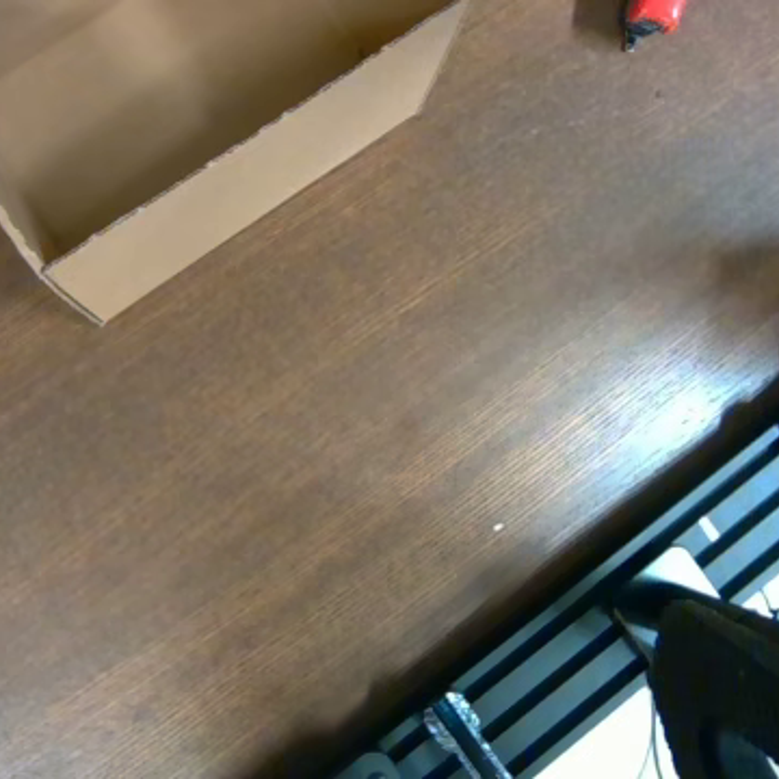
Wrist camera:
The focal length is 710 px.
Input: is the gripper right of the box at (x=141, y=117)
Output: Yep
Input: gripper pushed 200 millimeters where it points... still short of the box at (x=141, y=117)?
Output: Yep
